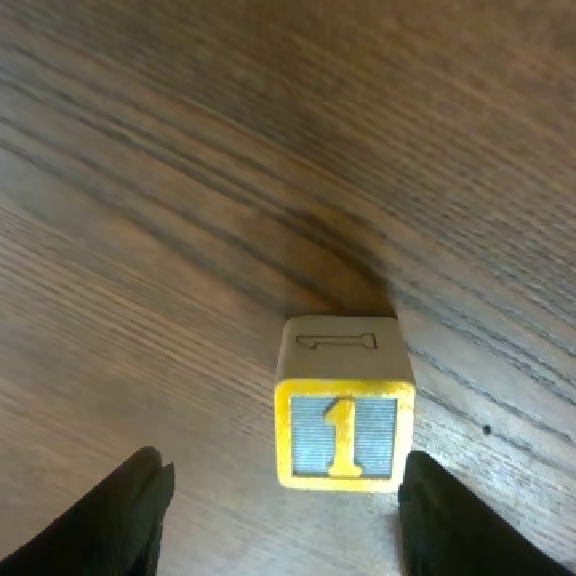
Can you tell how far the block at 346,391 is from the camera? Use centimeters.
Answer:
11.3 centimeters.
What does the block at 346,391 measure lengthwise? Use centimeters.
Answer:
4.2 centimeters.
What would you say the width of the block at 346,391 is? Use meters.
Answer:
0.030 meters.
